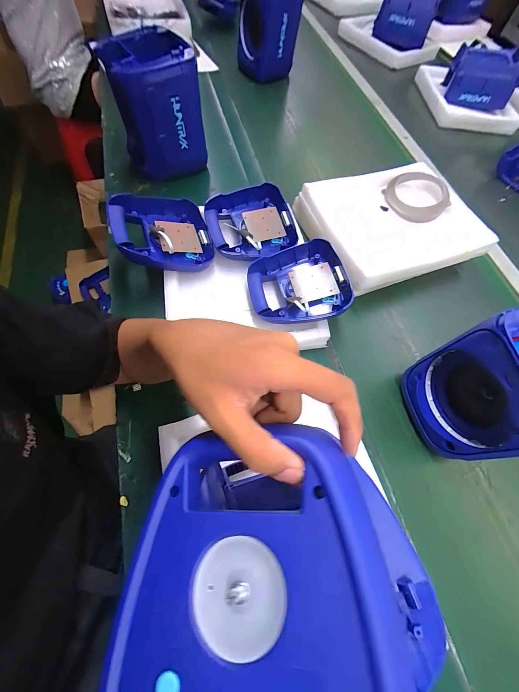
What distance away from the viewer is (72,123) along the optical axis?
121.9cm

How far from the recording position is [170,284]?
1.672 ft

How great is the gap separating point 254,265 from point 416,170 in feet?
1.665

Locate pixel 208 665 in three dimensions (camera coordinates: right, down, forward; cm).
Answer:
(-2.6, 16.3, 13.9)

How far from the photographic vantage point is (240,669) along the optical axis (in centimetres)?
13.5

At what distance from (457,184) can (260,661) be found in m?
1.681

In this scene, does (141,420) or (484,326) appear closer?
(484,326)

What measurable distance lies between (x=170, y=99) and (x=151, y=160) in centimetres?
13.6

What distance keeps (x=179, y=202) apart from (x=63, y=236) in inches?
59.42

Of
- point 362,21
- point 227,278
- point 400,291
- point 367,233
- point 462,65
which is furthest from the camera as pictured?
point 362,21

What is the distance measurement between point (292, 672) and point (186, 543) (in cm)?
7.9

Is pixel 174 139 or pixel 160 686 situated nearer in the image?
pixel 160 686

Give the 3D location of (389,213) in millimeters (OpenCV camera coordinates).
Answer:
(321, -329, 677)

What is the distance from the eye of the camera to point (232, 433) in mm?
166

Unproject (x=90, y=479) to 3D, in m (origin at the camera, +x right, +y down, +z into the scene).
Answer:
(-0.279, 0.219, 0.448)

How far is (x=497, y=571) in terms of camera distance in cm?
40.1

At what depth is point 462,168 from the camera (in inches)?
46.75

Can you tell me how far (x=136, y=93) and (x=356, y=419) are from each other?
73.0 cm

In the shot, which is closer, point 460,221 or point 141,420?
point 141,420

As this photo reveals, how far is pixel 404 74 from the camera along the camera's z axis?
1.219m

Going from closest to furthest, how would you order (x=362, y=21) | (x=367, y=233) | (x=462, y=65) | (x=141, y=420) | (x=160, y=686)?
(x=160, y=686) → (x=141, y=420) → (x=367, y=233) → (x=462, y=65) → (x=362, y=21)

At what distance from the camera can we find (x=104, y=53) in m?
0.530

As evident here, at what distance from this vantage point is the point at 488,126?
1.035 metres
